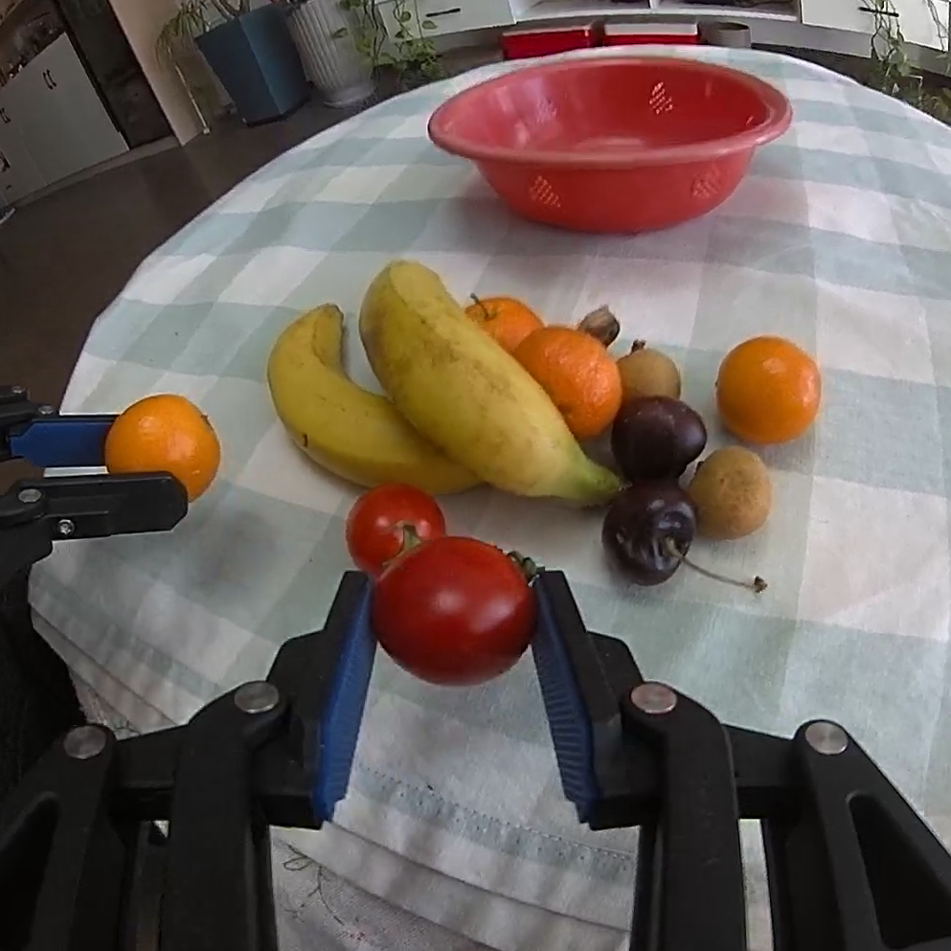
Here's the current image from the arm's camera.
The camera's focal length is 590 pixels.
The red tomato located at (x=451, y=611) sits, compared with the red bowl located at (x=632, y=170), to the left in the photo.
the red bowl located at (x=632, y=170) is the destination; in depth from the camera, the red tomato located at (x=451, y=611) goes farther
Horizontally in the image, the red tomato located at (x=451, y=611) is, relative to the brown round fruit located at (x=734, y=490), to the left.
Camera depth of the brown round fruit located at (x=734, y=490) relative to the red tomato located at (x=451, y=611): farther.
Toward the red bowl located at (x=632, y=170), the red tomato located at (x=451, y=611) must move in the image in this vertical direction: up.
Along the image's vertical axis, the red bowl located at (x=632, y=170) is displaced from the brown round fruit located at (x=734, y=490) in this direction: up.
